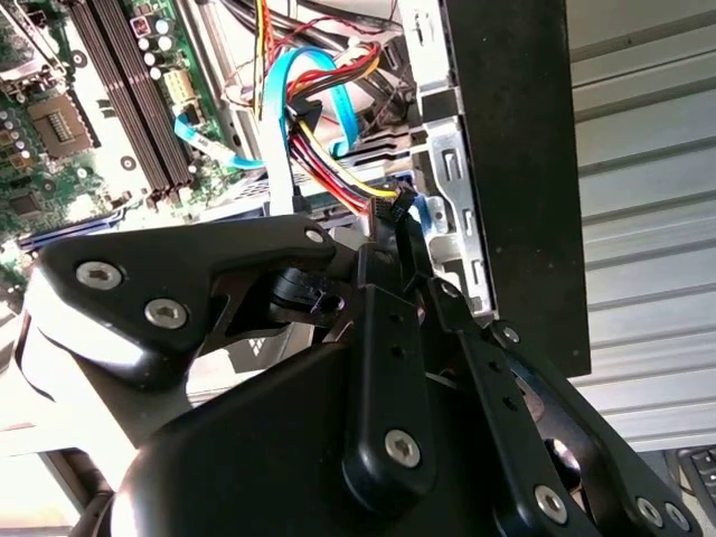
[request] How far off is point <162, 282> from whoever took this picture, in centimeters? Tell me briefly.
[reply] Roughly 7.8 cm from the viewpoint.
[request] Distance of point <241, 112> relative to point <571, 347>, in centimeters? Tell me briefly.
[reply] Close to 26.4 cm.
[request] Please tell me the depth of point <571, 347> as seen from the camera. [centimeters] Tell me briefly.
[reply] Point <571, 347> sits about 18.6 cm away.
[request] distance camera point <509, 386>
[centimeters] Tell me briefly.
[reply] Somewhere near 9.2 cm.
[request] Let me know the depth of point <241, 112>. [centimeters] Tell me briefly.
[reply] Maybe 32.0 cm.
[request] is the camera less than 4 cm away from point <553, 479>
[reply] No.
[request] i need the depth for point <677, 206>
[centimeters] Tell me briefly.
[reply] 32.9 cm.
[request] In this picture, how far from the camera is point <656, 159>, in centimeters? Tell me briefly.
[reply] Roughly 31.5 cm.
